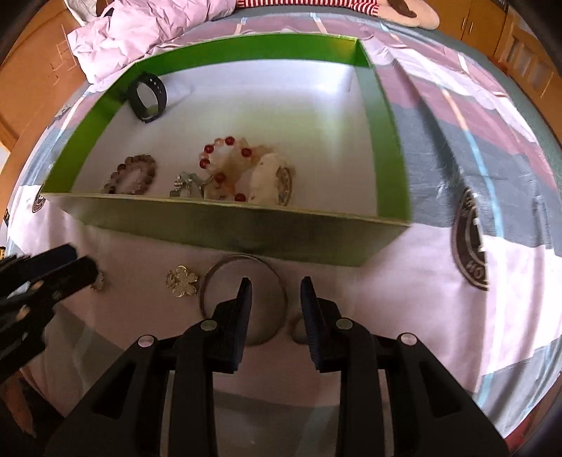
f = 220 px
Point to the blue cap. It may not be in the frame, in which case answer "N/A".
N/A
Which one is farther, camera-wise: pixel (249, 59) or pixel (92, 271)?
Pixel (249, 59).
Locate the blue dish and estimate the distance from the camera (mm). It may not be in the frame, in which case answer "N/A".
N/A
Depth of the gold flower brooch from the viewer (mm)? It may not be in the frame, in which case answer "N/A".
139 millimeters.
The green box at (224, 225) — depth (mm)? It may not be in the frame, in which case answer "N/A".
98 millimeters.
